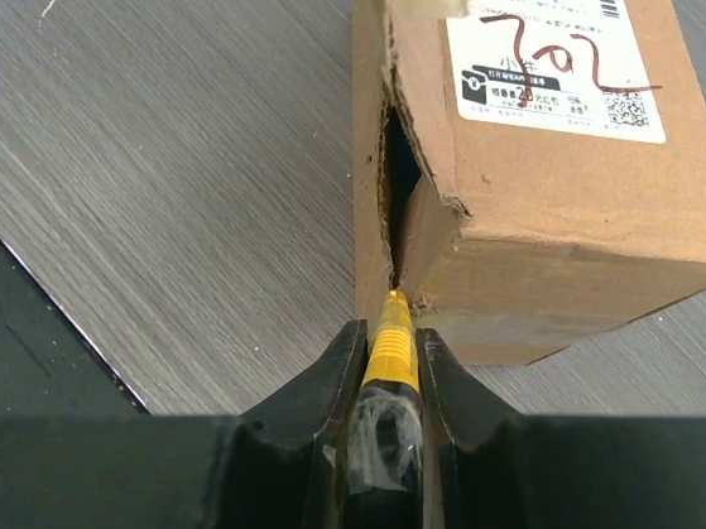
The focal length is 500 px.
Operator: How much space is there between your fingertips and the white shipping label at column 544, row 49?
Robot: 11.3cm
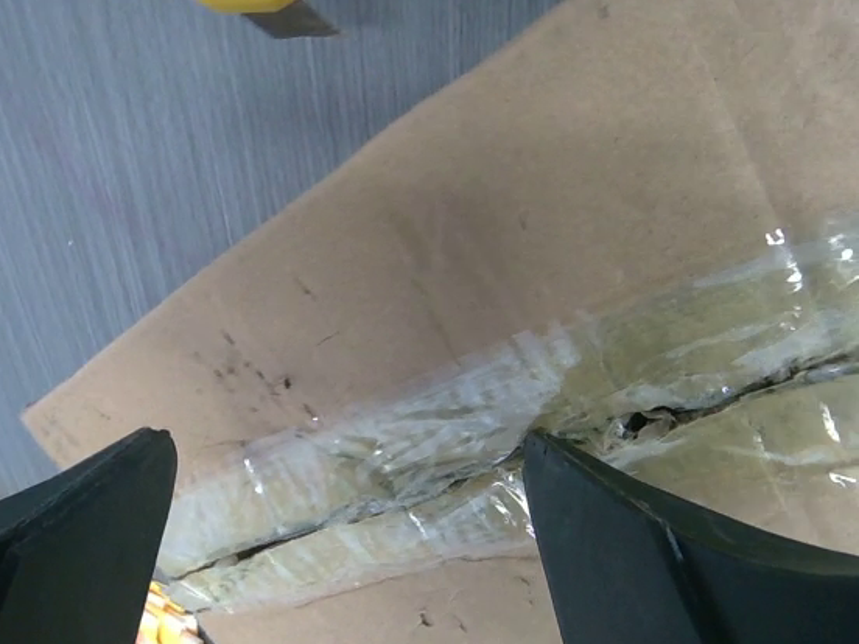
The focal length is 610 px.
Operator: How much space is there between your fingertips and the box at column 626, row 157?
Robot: 8.6cm
